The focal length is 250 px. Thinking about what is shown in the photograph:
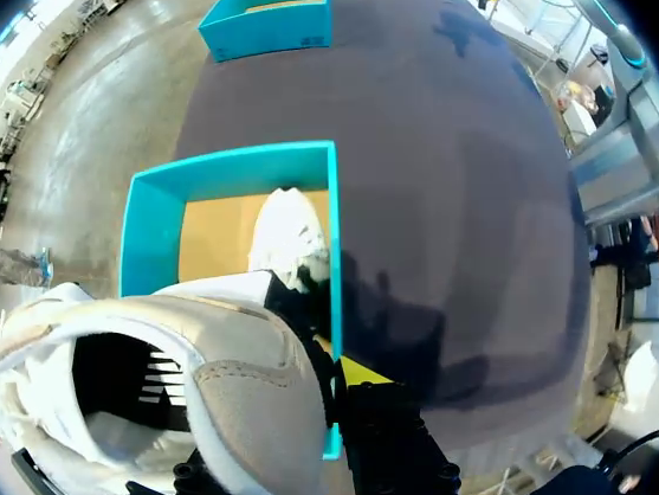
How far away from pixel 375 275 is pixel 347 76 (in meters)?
0.422

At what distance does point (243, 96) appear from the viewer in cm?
45.3

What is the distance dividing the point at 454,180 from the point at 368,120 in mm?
194

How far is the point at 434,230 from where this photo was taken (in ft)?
1.281

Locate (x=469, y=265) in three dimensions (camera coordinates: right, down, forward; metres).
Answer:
(0.238, 0.028, 0.378)

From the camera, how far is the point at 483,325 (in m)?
0.361

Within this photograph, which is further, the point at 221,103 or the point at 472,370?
the point at 221,103

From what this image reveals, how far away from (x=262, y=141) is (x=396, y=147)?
24.8cm

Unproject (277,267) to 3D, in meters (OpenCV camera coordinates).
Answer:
(-0.063, 0.024, 0.300)

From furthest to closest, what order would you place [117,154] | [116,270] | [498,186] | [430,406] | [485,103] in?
[117,154], [116,270], [485,103], [498,186], [430,406]

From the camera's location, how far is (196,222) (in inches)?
15.82

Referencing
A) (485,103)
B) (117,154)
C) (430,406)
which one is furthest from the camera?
(117,154)

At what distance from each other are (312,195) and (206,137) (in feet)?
0.889

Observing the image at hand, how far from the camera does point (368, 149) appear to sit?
1.370 feet

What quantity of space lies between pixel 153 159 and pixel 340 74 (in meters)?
1.541

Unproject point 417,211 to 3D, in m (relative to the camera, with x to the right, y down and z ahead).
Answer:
(0.146, -0.061, 0.396)

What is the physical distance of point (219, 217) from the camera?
0.402 metres

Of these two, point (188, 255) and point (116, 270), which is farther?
point (116, 270)

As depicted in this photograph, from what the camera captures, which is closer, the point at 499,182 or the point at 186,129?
the point at 499,182

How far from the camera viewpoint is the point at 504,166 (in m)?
0.407

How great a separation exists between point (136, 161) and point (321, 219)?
1796mm

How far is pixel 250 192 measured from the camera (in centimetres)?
39.4

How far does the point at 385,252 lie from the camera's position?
0.387 metres
